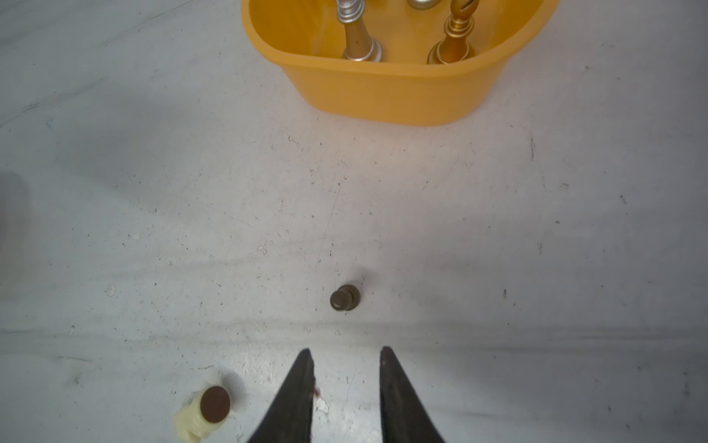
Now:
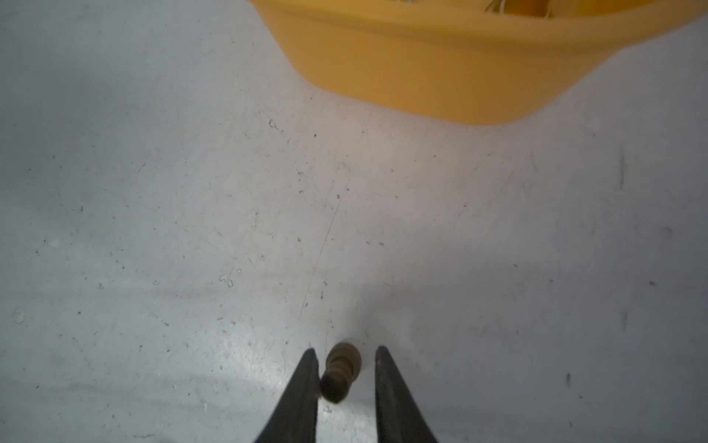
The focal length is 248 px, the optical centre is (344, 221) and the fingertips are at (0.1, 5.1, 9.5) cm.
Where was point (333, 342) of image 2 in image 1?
[340, 285]
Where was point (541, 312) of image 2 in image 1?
[483, 249]
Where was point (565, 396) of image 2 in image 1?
[503, 305]
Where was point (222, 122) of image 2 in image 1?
[255, 141]
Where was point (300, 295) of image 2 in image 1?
[315, 255]
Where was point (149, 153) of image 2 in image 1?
[204, 166]
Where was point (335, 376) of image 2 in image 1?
[341, 294]
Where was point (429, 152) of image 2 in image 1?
[400, 148]
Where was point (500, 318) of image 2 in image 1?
[456, 256]
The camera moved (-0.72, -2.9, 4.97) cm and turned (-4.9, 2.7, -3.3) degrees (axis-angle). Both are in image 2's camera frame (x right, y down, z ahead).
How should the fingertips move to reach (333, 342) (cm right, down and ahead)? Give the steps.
In image 1: (340, 285)
Lens distortion: small
Corrected for the turn = (340, 285) rotated by (4.9, -2.7, 3.3) degrees = (325, 262)
Parallax in y = 262 - 342 = -80 px
Pixels from centre = 262 - 221 = 41 px
Depth = (focal length * move down - pixels from centre * move ahead) / parallax = (248 * (-2.9) - 41 * 4.97) / (-80) = (-719.2 - 203.77) / (-80) = -922.97 / (-80) = 11.5 cm
Right of the camera ~ -0.5 cm
Down from the camera ~ 5.2 cm
Offset = (right, down, depth) - fingertips = (-0.5, 5.2, 11.5) - (0.1, 5.1, 9.5) = (-0.6, 0.1, 2.0) cm
Between the fingers? no
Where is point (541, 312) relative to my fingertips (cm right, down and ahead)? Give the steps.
In image 1: (483, 249)
Lens distortion: small
Corrected for the turn = (483, 249) rotated by (4.9, -2.7, 3.3) degrees = (466, 235)
Parallax in y = 235 - 312 = -77 px
Pixels from centre = 235 - 221 = 14 px
Depth = (focal length * move down - pixels from centre * move ahead) / parallax = (248 * (-2.9) - 14 * 4.97) / (-77) = (-719.2 - 69.58) / (-77) = -788.78 / (-77) = 10.2 cm
Right of the camera ~ 8.1 cm
Down from the camera ~ 3.5 cm
Offset = (right, down, depth) - fingertips = (8.1, 3.5, 10.2) - (0.1, 5.1, 9.5) = (8.0, -1.6, 0.7) cm
Between the fingers? no
